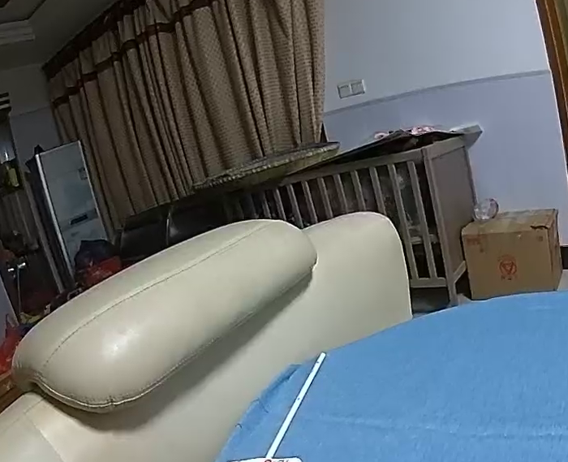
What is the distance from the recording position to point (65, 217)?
13.869ft

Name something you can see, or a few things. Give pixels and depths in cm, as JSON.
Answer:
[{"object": "wooden crib", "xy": [449, 202], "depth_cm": 239.5}, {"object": "cardboard box", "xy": [511, 254], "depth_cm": 227.7}, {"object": "cream leather sofa", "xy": [118, 392], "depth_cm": 55.6}, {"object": "long white stick", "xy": [297, 403], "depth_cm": 71.2}, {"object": "blue cloth", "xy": [523, 457], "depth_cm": 44.1}]

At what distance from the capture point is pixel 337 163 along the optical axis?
243.0cm

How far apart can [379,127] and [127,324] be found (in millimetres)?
2626

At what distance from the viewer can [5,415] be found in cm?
55.0

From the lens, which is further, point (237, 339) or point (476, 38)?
point (476, 38)

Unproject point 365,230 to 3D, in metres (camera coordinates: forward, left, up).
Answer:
(1.116, -0.182, 0.002)

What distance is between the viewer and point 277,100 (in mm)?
3307

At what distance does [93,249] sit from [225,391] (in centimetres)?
364.4

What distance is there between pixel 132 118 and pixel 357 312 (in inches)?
139.12

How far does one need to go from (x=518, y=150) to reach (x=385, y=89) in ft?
2.840

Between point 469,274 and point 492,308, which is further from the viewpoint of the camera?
point 469,274

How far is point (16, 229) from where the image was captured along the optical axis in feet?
13.654

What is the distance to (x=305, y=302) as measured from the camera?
0.886m

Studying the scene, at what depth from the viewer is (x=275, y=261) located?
815 millimetres

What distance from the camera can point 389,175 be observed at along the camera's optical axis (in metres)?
2.312

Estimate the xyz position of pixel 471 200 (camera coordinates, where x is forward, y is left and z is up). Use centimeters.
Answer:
(266.3, -103.1, 20.1)

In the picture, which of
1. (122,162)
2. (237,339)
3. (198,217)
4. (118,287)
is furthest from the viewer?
(122,162)
